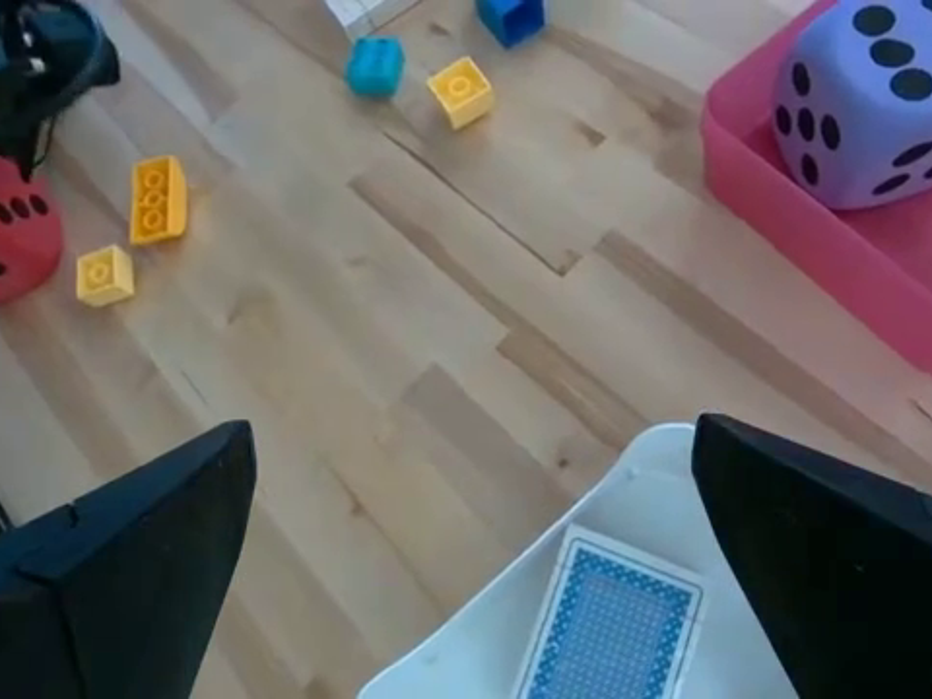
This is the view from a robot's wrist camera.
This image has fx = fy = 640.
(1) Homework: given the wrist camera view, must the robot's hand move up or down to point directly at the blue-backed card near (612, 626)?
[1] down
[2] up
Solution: [1] down
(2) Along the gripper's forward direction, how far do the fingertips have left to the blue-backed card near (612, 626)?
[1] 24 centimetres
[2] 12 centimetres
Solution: [2] 12 centimetres
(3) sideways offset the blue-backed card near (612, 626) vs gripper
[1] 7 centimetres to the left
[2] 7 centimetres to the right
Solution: [2] 7 centimetres to the right
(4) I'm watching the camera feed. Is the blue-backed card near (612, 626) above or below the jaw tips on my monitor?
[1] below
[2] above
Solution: [1] below
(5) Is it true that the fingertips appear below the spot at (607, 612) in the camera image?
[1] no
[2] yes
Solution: [1] no
